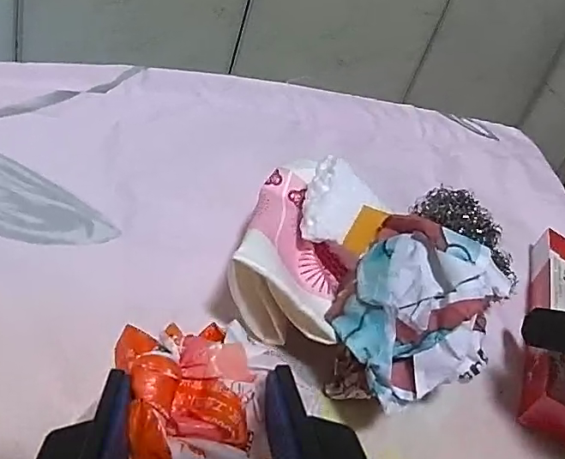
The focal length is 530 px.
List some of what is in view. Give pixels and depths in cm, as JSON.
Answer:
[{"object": "orange wrapper", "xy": [185, 407], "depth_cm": 11.7}, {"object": "pink worktop", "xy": [1, 219], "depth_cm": 20.2}]

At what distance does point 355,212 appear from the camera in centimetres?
21.0

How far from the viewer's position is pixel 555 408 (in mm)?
213

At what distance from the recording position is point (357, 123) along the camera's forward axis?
1.112ft

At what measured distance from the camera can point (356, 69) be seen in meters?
1.042

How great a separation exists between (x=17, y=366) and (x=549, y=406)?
8.86 inches

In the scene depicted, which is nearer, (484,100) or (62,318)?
(62,318)

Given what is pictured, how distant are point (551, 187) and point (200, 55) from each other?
72.9 cm

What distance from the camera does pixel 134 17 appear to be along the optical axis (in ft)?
2.786

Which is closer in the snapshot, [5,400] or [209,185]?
[5,400]

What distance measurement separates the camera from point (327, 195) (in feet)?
0.682

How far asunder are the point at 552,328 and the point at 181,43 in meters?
0.846

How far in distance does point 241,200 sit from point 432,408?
0.438 feet

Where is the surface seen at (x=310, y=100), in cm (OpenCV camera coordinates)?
(2.0, -8.3, 33.8)

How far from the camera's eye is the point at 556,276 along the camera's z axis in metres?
0.279

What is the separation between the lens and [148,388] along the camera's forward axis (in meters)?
0.117

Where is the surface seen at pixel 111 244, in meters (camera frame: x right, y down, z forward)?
(-0.072, 0.006, 0.215)
